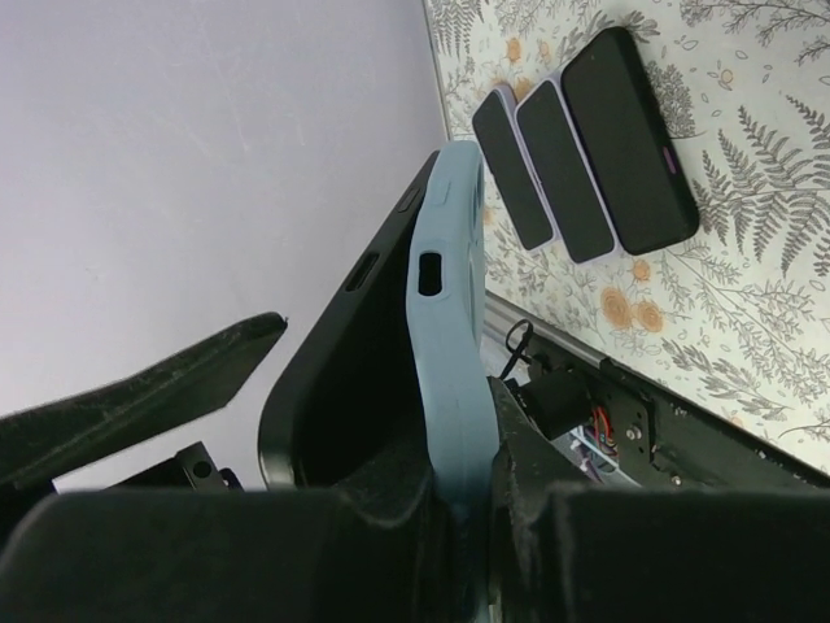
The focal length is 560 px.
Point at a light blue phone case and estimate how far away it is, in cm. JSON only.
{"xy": [444, 299], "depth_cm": 11.9}
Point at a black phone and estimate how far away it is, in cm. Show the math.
Location: (544, 122)
Endpoints: (531, 91), (596, 257)
Size in pixels = sqrt((596 - 531)^2 + (257 - 91)^2) = 178 px
True size ≈ 14.7 cm
Depth = focal length * true size / size in pixels = 560 * 14.7 / 178 = 46.2 cm
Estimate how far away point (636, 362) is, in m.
0.493
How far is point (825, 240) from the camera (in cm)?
30.2
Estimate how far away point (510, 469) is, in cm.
8.4
